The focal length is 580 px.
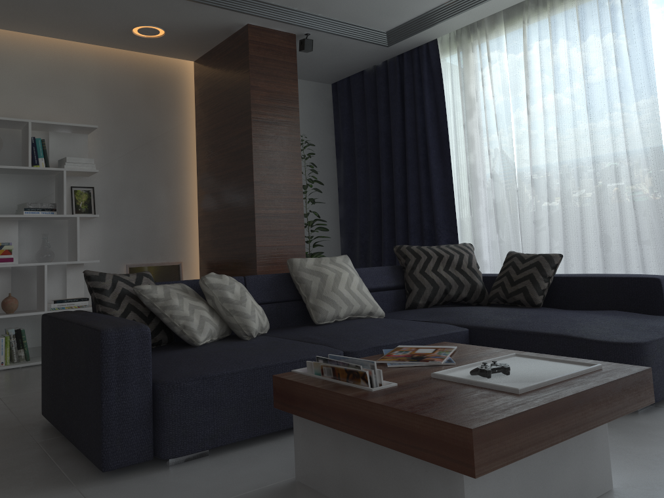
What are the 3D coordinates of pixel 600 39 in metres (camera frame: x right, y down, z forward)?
(1.89, -1.48, 3.97)

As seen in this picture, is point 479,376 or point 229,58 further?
point 229,58

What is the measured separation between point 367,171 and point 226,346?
3589 millimetres

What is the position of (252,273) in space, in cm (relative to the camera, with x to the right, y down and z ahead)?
(-61, 19, 450)

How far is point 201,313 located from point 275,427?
0.70m

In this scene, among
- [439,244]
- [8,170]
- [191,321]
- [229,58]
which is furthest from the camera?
[439,244]

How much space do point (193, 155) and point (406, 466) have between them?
439cm

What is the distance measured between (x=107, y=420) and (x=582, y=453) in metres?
1.48

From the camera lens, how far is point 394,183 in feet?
18.0

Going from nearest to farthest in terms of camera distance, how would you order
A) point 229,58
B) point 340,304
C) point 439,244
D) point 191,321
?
point 191,321 → point 340,304 → point 229,58 → point 439,244

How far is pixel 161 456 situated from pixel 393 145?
3.97m

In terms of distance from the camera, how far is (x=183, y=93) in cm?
535

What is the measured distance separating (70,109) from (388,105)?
9.43 feet

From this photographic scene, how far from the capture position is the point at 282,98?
4626 millimetres

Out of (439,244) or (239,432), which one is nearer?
(239,432)

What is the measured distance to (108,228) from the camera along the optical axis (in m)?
4.92

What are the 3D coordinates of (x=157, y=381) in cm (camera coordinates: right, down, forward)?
(-62, 47, 212)

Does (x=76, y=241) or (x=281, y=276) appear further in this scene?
(x=76, y=241)

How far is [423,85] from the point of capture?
5.15 meters

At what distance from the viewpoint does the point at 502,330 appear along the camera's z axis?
2.93 m

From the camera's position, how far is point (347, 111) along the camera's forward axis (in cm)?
606

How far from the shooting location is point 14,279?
4497 millimetres

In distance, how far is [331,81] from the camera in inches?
241
